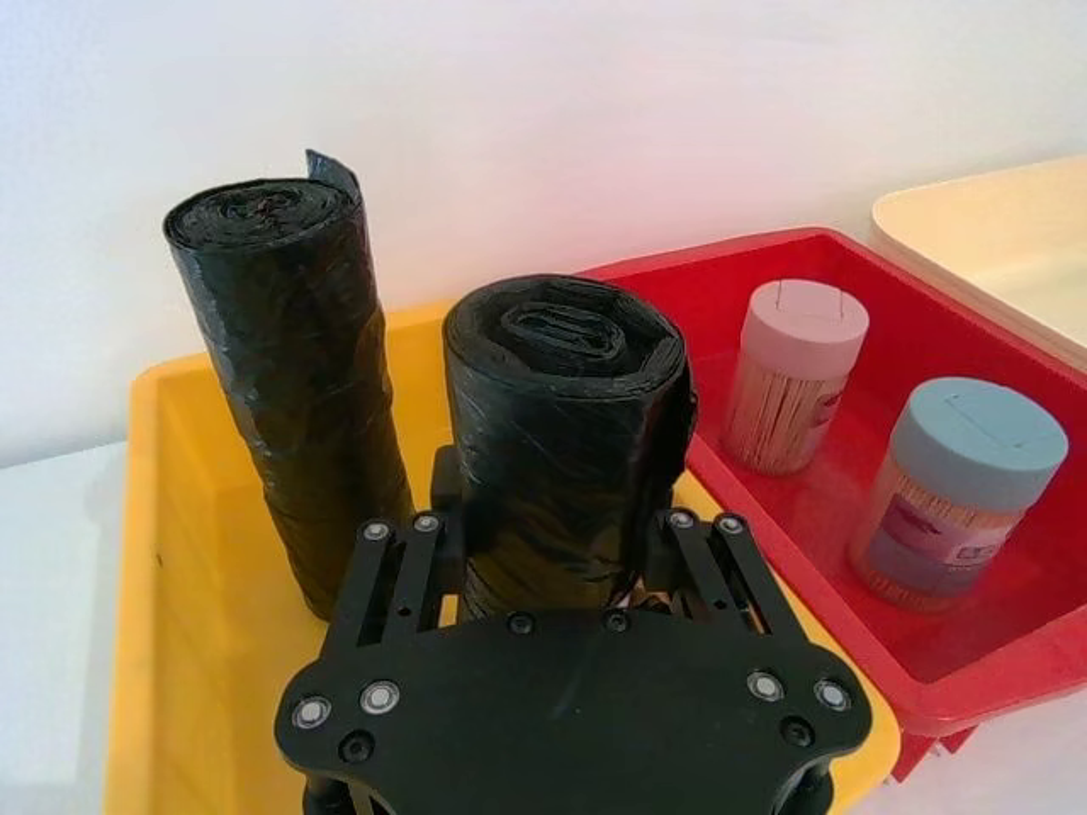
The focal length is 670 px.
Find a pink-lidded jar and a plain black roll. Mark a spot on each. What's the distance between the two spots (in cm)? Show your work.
Pink-lidded jar: at (805, 326), depth ~ 30.2 cm
Plain black roll: at (269, 253), depth ~ 16.6 cm
Difference across the image ~ 18.7 cm
Depth difference = 30.2 - 16.6 = 13.6 cm
Distance = sqrt(difference across the image**2 + depth difference**2) = sqrt(18.7**2 + 13.6**2) = 23.1 cm
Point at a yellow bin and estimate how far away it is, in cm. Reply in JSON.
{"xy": [216, 632], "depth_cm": 27.7}
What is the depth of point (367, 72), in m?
0.32
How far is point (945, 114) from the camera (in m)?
0.47
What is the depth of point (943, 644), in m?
0.27
